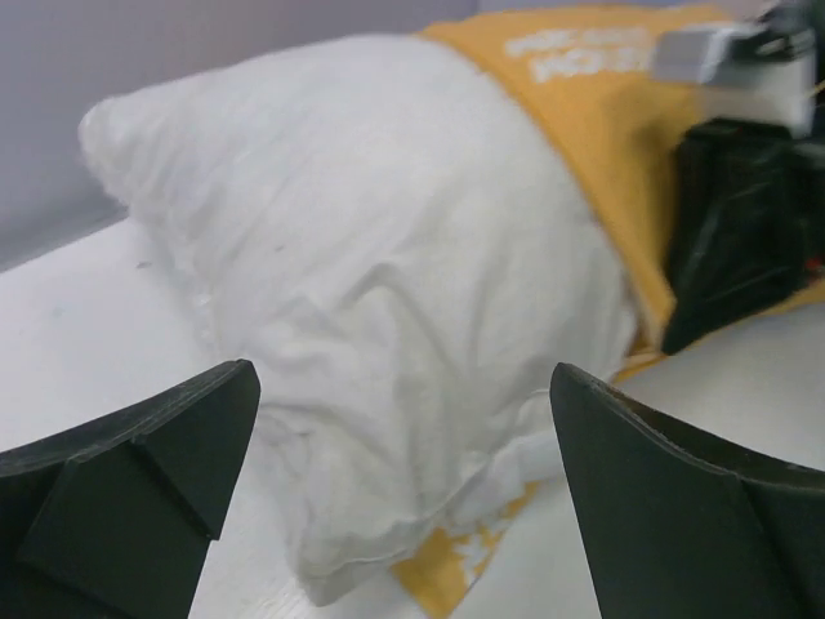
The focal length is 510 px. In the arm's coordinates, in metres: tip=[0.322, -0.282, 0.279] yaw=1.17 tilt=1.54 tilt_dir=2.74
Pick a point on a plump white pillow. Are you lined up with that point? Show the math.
Plump white pillow: pixel (379, 237)
Spot straight below the gripper: (387, 461)
Offset right in the picture ≈ -0.011 m
Offset up in the picture ≈ 0.097 m
Picture right, in the arm's axes = (cos(yaw), sin(yaw)) = (cos(1.17), sin(1.17)) = (0.390, 0.921)
Picture up, in the arm's axes = (-sin(yaw), cos(yaw)) = (-0.921, 0.390)
Move = offset right * picture right + offset up * picture up = -0.011 * (0.390, 0.921) + 0.097 * (-0.921, 0.390) = (-0.094, 0.028) m
Target = tip + move = (0.322, -0.282) + (-0.094, 0.028) = (0.228, -0.254) m
Distance to move = sqrt((-0.094)^2 + 0.028^2) = 0.098 m
Lined up (within 0.02 m)? 0.098 >= 0.02, so no
